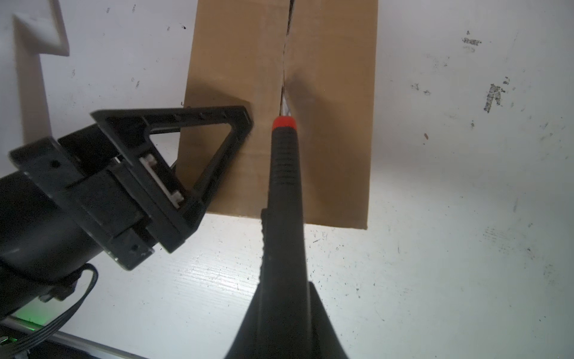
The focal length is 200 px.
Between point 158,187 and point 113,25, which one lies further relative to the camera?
point 113,25

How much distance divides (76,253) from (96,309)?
0.274 meters

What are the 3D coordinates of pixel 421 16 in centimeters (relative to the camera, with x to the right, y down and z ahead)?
(22.0, -24.4, 32.7)

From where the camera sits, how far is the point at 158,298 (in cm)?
28.2

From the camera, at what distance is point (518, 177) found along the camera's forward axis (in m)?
0.308

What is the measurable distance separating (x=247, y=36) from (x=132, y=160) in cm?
10.7

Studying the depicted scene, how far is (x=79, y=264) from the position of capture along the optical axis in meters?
0.107

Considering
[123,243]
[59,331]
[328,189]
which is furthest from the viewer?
[59,331]

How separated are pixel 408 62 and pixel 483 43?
131 millimetres

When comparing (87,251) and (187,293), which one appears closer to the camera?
(87,251)

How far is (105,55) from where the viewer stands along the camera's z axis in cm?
30.9

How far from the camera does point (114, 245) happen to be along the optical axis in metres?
0.091

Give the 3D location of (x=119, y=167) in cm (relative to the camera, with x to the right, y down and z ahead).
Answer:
(-7.1, -0.4, 8.6)

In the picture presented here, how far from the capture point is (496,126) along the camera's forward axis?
31.4 centimetres

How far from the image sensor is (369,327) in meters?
0.285

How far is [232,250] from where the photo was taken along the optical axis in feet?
0.950

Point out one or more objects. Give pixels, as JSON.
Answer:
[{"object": "black utility knife", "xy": [284, 173]}]

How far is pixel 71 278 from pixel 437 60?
47.3 centimetres
